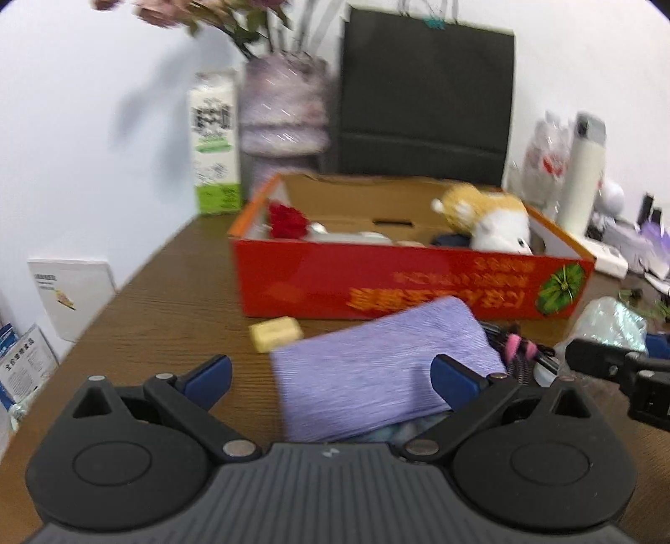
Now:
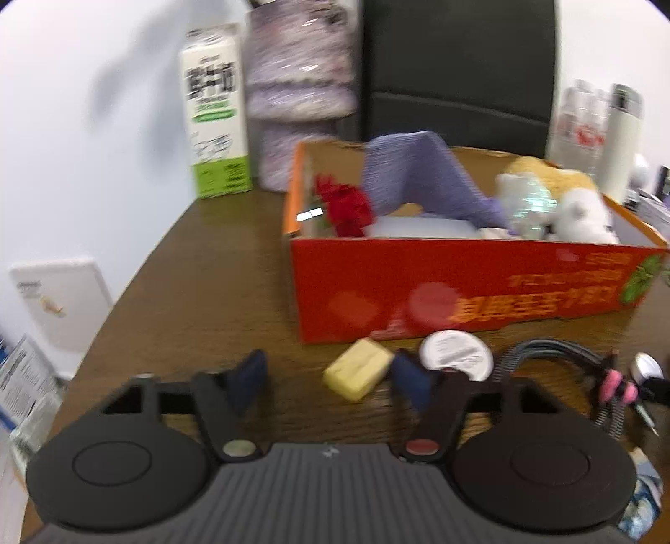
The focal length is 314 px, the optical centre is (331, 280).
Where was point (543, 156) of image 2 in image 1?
[499, 184]
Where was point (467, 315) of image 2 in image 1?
[363, 304]
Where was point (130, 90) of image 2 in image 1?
[149, 116]
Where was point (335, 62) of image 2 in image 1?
[308, 108]
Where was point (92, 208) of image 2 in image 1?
[110, 215]
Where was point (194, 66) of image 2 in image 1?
[198, 105]
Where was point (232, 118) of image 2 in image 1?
[229, 151]
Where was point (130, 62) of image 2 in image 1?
[150, 92]
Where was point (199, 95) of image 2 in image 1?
[202, 129]
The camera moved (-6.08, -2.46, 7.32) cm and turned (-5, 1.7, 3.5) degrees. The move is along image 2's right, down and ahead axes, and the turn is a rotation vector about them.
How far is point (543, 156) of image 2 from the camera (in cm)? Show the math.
In image 1: (499, 184)
Lens distortion: too large to triangulate
Depth by eye ≈ 33.3 cm
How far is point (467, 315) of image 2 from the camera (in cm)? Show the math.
In image 1: (363, 304)
Lens distortion: too large to triangulate
Depth by eye ≈ 17.0 cm
